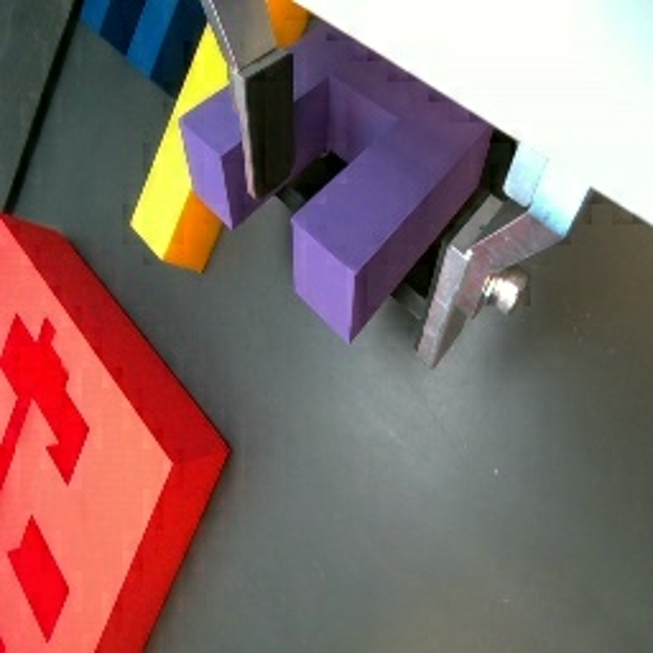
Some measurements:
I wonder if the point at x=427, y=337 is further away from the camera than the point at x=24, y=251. nope
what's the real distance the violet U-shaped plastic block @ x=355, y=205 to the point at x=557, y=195 2.8 in
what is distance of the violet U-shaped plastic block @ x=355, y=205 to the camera I'd estimate 5.8 in.
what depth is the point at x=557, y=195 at That's 3.5 in.
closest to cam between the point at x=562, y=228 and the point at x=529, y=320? That would be the point at x=562, y=228.
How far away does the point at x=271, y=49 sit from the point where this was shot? Roughly 6.0 in.
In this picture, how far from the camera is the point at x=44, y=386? Its depth is about 11.8 in.
